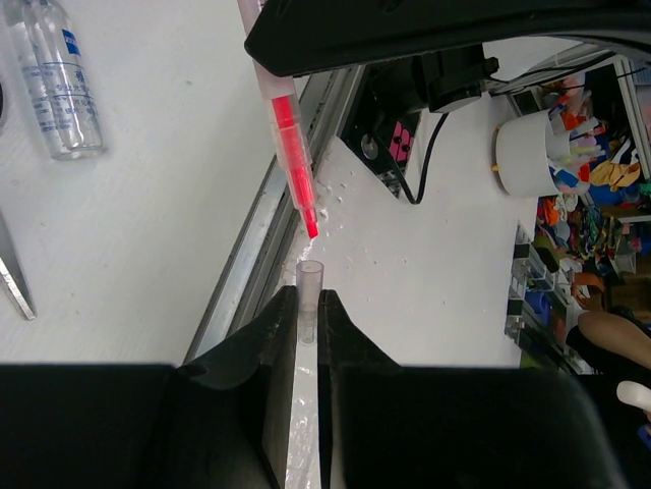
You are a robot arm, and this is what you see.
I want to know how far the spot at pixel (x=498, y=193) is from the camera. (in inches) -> 29.0
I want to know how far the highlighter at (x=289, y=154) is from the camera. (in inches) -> 4.6
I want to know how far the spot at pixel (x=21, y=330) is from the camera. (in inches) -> 8.8
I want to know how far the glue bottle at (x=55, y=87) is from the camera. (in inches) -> 8.6
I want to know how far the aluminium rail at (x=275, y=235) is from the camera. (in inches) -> 14.2
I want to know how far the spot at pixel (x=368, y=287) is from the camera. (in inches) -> 17.6
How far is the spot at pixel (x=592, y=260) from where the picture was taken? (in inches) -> 131.4
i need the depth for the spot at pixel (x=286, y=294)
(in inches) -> 5.3
